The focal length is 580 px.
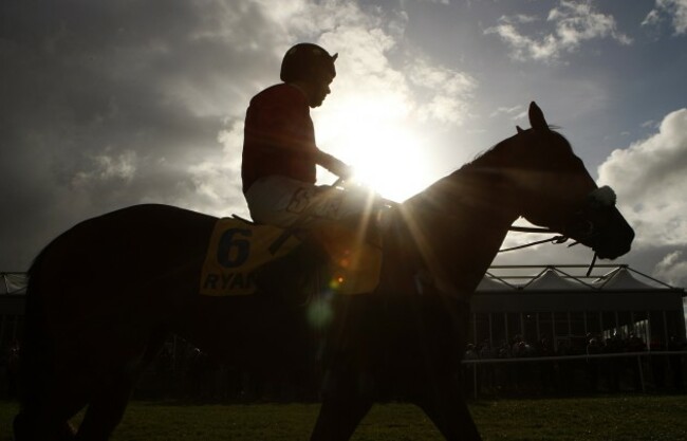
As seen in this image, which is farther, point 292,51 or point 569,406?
point 569,406

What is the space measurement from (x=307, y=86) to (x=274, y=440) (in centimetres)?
734

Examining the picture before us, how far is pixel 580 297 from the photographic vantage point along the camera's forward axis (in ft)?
106

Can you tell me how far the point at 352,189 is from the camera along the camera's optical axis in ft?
14.4

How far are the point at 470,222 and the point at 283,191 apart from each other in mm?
1534

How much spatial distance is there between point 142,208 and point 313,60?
1.97 m

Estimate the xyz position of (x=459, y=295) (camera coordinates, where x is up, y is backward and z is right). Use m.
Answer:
(-0.57, -4.39, 0.88)

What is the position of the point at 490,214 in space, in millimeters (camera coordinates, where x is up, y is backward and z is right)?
(52, -4707, 1206)

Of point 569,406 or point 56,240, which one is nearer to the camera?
point 56,240

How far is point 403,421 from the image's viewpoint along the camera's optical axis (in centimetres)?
1241

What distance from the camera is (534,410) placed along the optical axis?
46.6 ft

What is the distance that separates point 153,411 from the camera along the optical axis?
16047 mm

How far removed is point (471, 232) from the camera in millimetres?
4621

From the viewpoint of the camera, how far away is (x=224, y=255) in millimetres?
4566

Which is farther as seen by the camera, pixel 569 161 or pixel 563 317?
pixel 563 317

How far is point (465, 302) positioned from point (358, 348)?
0.95m

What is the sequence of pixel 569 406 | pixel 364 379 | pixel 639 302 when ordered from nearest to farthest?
pixel 364 379 → pixel 569 406 → pixel 639 302

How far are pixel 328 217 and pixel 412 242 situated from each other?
2.43ft

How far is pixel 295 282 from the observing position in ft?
13.9

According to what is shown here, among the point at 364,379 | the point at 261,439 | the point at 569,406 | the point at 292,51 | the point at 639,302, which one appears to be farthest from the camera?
the point at 639,302

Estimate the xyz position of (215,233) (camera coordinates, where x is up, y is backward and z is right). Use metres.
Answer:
(-0.10, -4.73, -1.06)

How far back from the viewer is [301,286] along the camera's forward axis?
13.9 ft

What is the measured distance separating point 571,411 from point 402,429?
498cm
